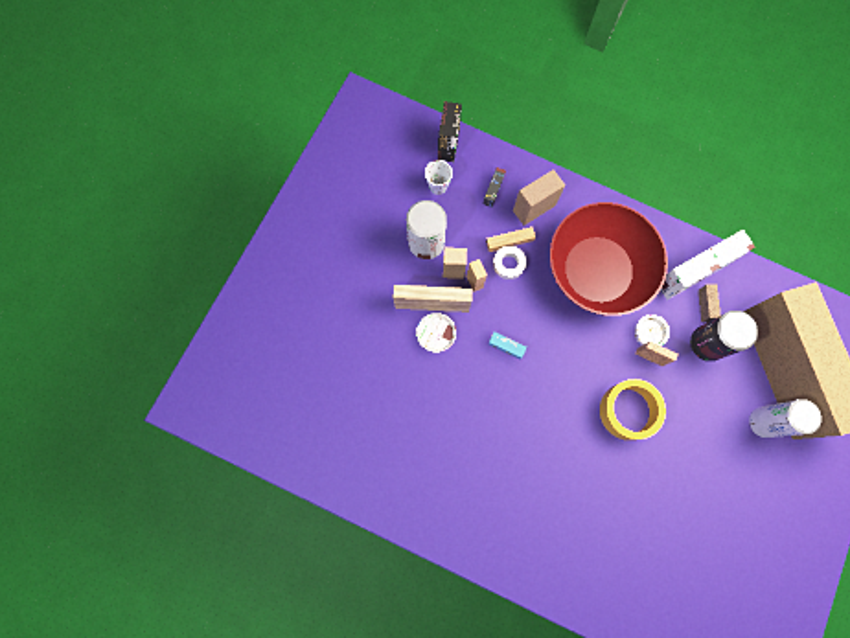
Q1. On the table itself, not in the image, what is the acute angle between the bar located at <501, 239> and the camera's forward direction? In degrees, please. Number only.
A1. 76

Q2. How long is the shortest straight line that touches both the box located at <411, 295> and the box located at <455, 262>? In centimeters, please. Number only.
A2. 3.9

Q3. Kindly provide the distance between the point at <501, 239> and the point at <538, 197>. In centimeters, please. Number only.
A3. 10.6

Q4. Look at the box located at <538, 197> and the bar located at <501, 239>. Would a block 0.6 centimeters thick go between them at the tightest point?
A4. Yes

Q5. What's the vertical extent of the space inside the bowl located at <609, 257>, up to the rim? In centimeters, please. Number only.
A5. 6.8

